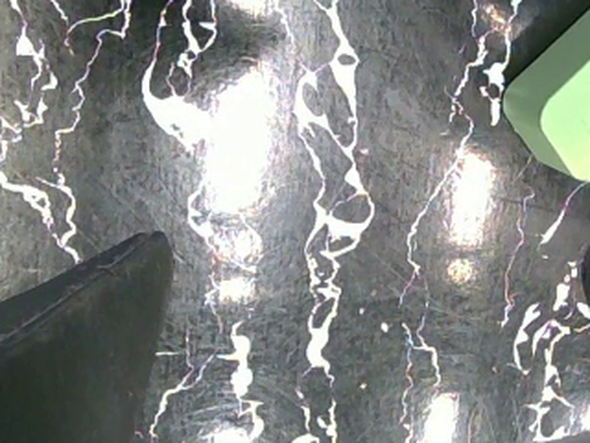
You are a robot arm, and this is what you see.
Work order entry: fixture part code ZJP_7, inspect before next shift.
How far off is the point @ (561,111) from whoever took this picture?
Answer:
268mm
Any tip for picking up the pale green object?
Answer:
Center it in view first, then grip opposite sides.
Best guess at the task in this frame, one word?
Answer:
Grasping
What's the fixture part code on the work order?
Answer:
The fixture part code is ZJP_7.
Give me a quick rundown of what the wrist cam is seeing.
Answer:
The view is a dark, scratched surface covered in jagged white streaks, with several bright glare spots. A dark tapered piece, likely a gripper finger, comes in from the lower left. A pale green object with angled edges is partly visible at the upper right.
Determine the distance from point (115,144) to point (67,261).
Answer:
46mm
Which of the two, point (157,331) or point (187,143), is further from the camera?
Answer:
point (187,143)
